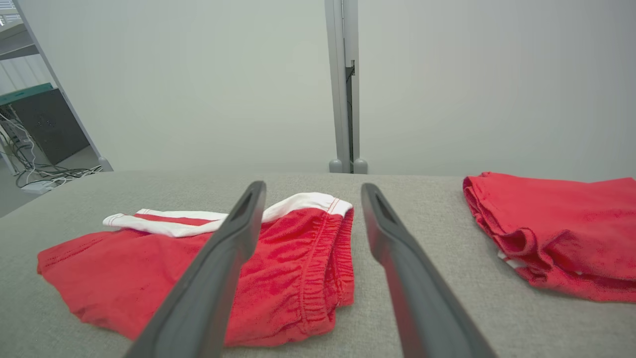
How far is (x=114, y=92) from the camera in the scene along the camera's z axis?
30.30 inches

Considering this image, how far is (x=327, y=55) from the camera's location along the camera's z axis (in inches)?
22.11

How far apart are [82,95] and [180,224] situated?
0.912m

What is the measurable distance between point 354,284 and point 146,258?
0.670 feet

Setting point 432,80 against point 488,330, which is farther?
point 432,80

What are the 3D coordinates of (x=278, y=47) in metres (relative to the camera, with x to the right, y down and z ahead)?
(-0.092, -0.306, 0.578)

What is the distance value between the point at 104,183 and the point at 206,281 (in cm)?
58.1

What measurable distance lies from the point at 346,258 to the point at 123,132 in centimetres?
99.0

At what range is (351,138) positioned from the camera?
67.1cm

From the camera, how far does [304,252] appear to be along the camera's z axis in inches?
7.83

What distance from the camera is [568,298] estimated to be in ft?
0.607

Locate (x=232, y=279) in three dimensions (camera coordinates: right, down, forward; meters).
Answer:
(-0.025, 0.030, 0.071)

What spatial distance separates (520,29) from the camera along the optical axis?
45.2 cm

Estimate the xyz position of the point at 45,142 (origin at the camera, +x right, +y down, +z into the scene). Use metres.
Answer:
(-1.865, -0.227, 1.585)

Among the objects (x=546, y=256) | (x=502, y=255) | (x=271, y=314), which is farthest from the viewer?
(x=502, y=255)

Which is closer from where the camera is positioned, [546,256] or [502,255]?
[546,256]

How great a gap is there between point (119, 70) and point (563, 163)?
1.238m

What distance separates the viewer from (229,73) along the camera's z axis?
0.642 meters

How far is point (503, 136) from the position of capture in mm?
560

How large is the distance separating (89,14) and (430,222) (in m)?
0.994

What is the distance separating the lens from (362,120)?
24.63 inches

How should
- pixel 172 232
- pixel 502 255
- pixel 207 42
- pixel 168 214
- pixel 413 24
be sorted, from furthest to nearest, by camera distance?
pixel 207 42 → pixel 413 24 → pixel 168 214 → pixel 172 232 → pixel 502 255

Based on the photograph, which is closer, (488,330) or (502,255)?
(488,330)
